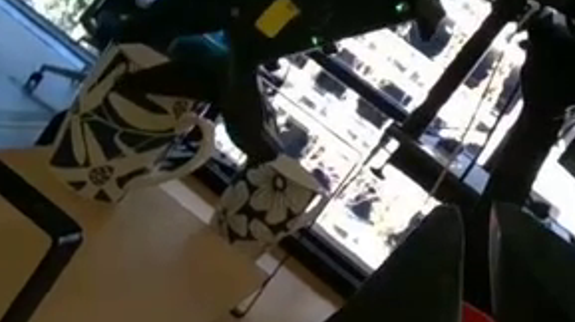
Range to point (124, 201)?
Roughly 547 mm.
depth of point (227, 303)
Maybe 505 mm.
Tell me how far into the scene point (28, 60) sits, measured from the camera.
Point (28, 60) sits about 3417 mm away.
